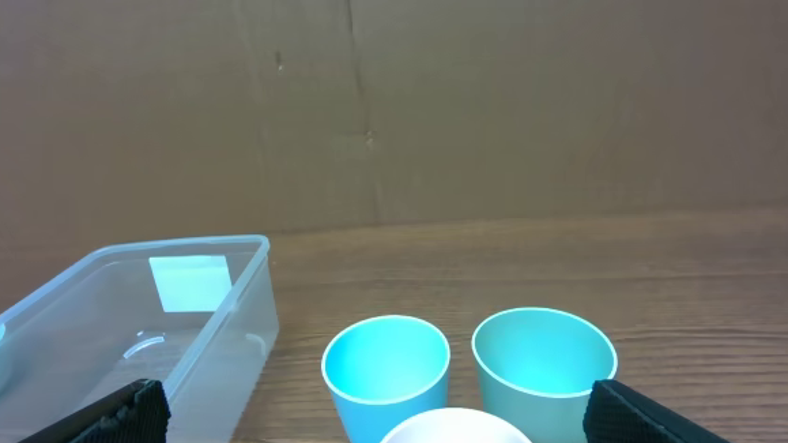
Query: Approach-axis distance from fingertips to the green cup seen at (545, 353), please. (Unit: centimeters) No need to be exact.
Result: ~17 centimeters.
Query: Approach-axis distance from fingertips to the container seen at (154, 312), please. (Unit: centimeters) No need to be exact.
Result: ~31 centimeters.
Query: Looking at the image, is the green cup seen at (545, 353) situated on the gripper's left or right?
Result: Right.
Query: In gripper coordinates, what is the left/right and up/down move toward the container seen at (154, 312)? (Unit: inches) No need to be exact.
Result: Left: 9 inches / down: 7 inches.
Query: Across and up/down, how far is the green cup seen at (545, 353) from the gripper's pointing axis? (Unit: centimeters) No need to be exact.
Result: Right: 12 centimeters / down: 12 centimeters.
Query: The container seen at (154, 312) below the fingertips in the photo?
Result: No.
